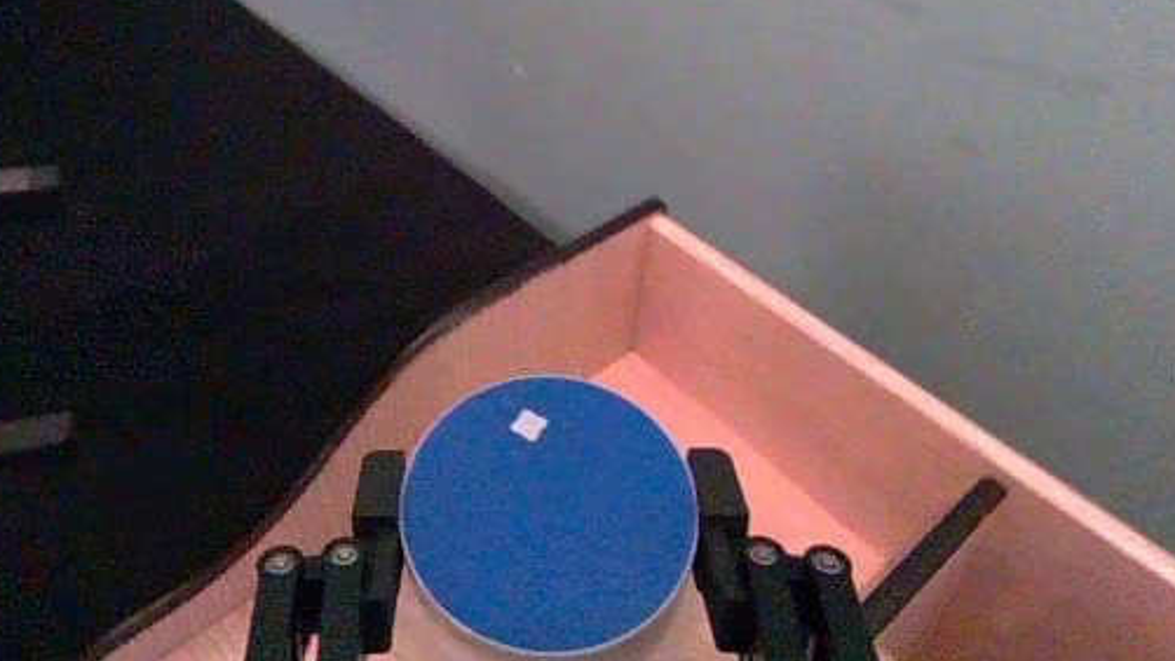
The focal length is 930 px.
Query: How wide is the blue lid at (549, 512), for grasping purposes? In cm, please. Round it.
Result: about 5 centimeters
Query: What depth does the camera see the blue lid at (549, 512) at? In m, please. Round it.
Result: about 0.14 meters
